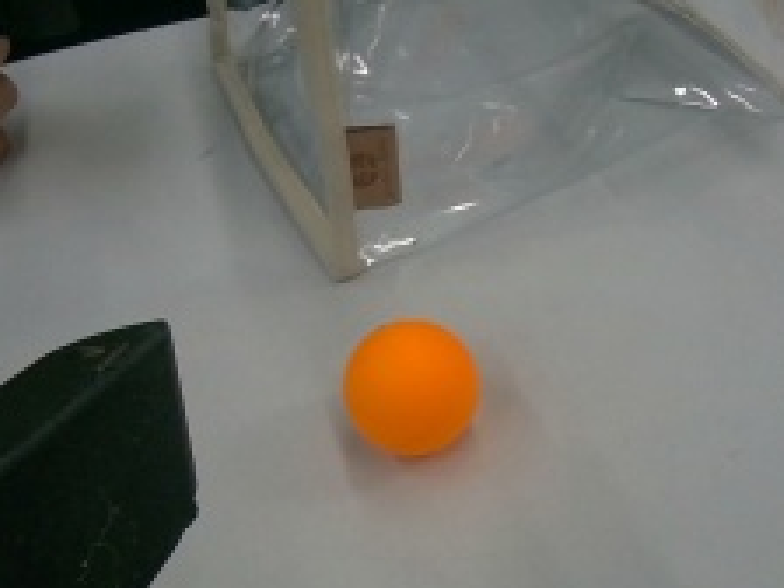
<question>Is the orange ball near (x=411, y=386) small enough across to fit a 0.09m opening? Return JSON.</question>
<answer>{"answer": true}</answer>
